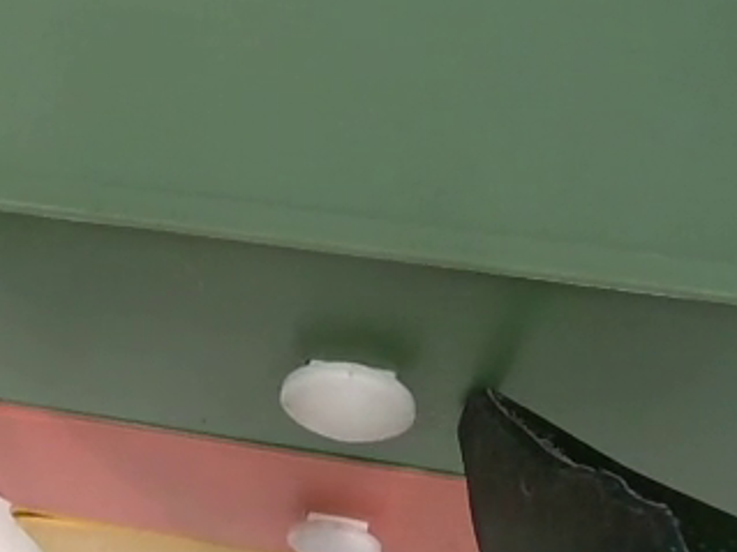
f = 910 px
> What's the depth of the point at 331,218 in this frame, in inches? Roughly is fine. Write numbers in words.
five inches
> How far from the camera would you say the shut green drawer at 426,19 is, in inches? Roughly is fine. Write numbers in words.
six inches
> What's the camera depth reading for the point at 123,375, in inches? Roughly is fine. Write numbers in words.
six inches
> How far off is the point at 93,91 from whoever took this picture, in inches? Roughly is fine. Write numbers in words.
five inches
